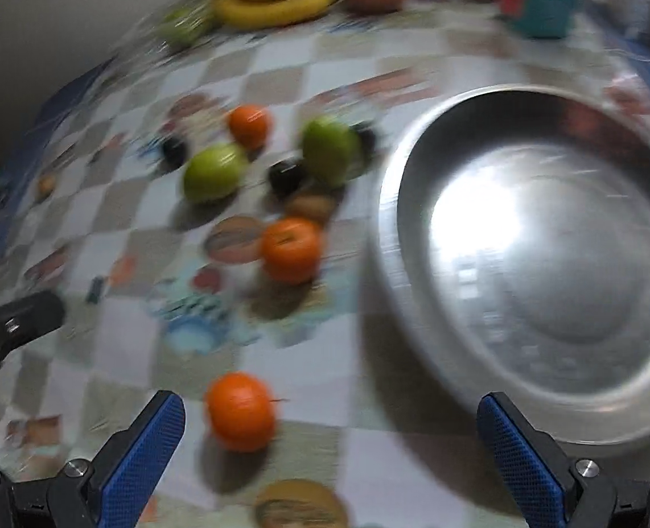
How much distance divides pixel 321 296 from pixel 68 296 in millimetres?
240

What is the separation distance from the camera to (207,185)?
0.748ft

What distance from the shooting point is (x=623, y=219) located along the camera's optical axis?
17.1 centimetres

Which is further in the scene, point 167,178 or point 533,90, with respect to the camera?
point 167,178

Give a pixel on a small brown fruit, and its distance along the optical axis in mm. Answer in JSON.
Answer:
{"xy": [311, 206], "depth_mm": 205}

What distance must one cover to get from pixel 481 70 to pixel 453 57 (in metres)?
0.032

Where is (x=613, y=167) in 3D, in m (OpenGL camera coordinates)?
(0.210, 0.077, -0.184)

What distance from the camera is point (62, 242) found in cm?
29.4

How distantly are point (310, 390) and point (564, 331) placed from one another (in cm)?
14.5

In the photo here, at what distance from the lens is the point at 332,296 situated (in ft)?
0.648

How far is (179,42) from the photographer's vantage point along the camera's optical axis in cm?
40.0

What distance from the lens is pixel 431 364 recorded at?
13.8 centimetres

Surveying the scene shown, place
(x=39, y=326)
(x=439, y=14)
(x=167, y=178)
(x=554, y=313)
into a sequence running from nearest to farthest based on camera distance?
(x=39, y=326), (x=554, y=313), (x=167, y=178), (x=439, y=14)

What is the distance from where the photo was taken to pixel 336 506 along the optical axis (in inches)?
5.59

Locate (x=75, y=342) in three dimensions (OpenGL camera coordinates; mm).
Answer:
(-208, -60, -231)

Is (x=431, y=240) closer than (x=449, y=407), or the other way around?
(x=449, y=407)

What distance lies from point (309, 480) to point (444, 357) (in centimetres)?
9.2

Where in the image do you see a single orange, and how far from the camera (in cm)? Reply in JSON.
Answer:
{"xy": [241, 419], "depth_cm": 14.4}

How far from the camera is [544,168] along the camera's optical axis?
7.92 inches
